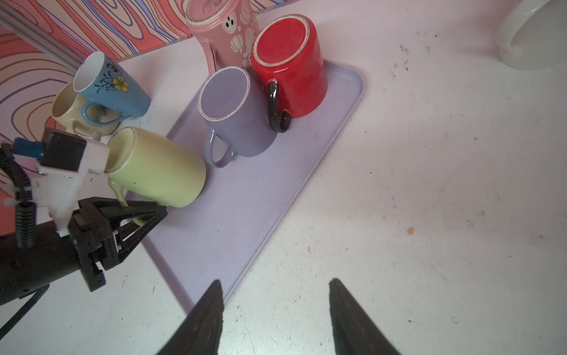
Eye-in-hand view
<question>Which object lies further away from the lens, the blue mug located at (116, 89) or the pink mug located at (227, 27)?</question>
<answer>The blue mug</answer>
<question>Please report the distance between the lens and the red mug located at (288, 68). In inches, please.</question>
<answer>8.6 inches</answer>
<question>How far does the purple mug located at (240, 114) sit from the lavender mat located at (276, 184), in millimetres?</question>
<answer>100 millimetres</answer>
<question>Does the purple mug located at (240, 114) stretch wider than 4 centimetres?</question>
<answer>Yes</answer>
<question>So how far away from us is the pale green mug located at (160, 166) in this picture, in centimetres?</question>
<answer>25.2 centimetres</answer>
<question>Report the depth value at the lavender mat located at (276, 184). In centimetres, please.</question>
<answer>27.5 centimetres</answer>
